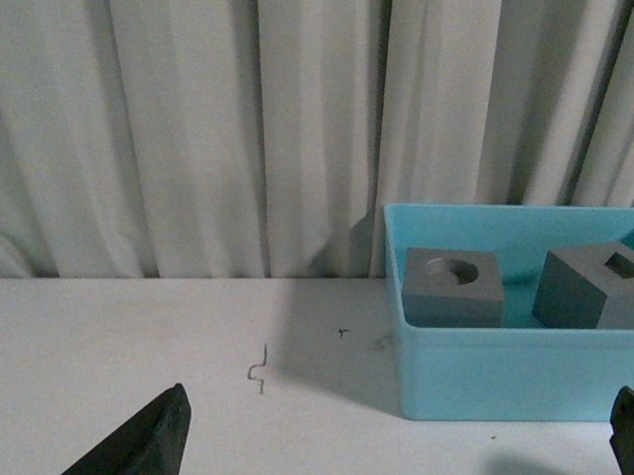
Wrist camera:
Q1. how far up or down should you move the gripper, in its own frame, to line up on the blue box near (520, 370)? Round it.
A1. 19 centimeters down.

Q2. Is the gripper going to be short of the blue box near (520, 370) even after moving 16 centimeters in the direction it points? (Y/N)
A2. Y.

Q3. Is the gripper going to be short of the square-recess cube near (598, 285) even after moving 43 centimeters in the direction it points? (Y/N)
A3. N.

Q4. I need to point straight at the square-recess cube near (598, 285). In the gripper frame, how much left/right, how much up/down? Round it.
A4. 22 centimeters to the right, then 16 centimeters down.

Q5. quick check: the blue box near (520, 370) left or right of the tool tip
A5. Right.

